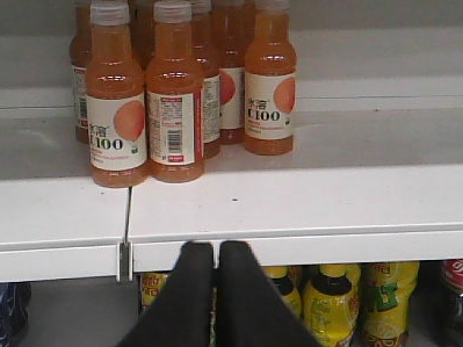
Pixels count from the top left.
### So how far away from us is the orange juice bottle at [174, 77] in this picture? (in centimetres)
61.1

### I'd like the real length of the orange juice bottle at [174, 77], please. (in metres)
0.199

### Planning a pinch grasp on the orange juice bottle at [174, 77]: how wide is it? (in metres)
0.059

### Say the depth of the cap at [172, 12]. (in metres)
0.596

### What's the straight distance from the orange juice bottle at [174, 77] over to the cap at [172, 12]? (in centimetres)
6.7

